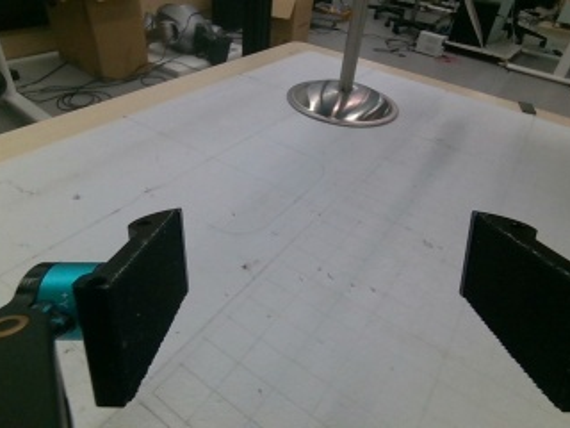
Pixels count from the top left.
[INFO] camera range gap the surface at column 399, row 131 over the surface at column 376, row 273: 19.3 centimetres
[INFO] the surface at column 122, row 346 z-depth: 6.8 centimetres
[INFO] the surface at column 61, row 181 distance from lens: 32.9 centimetres
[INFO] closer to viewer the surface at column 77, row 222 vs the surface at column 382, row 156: the surface at column 77, row 222
